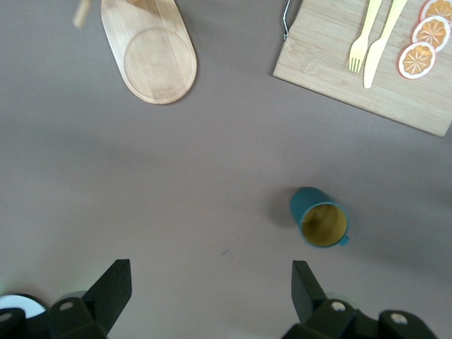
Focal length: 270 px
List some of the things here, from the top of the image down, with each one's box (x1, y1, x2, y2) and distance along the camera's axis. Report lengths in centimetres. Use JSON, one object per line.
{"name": "wooden cutting board", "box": [273, 0, 452, 136], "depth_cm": 46.5}
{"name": "yellow knife", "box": [364, 0, 408, 88], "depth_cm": 45.6}
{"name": "wooden cutting board", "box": [102, 0, 197, 105], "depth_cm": 47.6}
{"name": "yellow fork", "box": [349, 0, 382, 73], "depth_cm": 45.6}
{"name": "orange slice", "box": [412, 16, 451, 53], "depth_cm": 44.7}
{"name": "orange slice", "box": [398, 42, 436, 79], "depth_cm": 45.8}
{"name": "blue mug", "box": [290, 187, 349, 248], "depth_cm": 51.5}

